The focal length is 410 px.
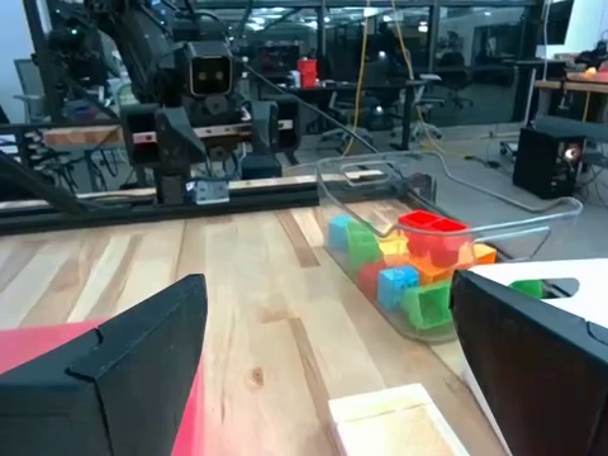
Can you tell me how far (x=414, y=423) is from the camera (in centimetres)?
25.4

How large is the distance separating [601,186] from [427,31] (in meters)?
2.564

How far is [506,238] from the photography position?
0.319 meters

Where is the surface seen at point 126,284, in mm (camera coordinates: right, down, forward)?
(-197, 62, 454)

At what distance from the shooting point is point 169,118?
1.274 feet

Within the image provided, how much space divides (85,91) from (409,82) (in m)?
3.647

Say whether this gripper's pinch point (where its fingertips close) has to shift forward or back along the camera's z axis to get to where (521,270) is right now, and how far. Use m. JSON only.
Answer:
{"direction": "forward", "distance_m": 0.190}

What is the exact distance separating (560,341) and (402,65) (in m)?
4.985

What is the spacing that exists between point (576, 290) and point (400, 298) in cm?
13.6

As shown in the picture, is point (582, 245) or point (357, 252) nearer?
point (357, 252)

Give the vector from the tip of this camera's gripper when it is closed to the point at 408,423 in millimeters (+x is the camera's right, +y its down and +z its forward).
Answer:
(55, 102, 145)

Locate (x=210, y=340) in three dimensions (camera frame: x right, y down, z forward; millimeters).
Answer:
(-81, 98, 361)

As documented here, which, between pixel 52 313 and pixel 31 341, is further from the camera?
pixel 52 313

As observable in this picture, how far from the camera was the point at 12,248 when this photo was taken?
54.6cm

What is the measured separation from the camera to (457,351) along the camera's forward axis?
339 millimetres

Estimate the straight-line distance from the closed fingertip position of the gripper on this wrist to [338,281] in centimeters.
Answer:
34.3

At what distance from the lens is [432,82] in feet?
15.364

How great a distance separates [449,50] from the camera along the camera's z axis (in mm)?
4650

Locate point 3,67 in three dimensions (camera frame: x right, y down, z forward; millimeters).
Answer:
(-2323, -1237, 3123)

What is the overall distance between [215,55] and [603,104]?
3.687m

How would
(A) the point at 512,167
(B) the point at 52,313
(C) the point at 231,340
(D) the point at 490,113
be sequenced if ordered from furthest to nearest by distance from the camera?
(D) the point at 490,113 → (A) the point at 512,167 → (B) the point at 52,313 → (C) the point at 231,340

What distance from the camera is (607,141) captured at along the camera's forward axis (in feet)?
9.172

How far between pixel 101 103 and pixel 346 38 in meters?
3.326

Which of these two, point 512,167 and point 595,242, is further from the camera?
point 512,167

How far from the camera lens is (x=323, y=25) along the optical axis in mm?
4242

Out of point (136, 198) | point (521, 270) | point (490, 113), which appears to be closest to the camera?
point (521, 270)

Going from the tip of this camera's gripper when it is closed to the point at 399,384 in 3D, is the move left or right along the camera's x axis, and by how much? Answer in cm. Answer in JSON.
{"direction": "right", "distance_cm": 6.2}
